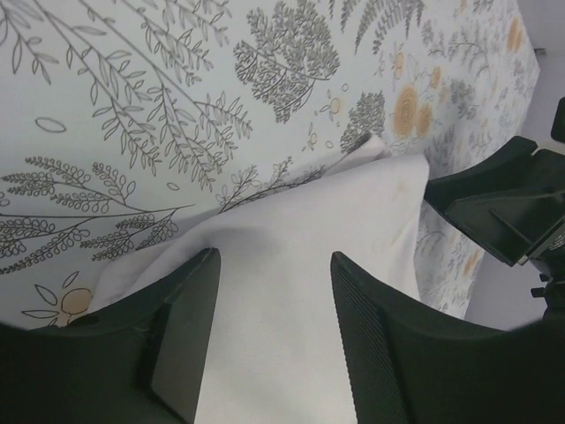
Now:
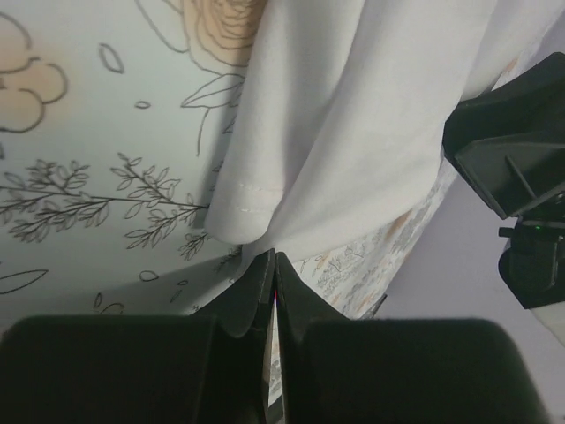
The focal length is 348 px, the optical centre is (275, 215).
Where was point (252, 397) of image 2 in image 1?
on the gripper
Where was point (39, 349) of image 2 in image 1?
on the gripper
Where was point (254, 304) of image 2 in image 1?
on the gripper
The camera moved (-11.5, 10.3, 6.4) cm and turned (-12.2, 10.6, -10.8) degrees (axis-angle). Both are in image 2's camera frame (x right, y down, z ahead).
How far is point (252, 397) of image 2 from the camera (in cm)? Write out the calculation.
In image 1: it moves with the camera, so can't triangulate
Depth ~ 6.7 cm
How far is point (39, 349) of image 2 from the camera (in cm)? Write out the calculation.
In image 1: it moves with the camera, so can't triangulate
Depth ~ 3.2 cm
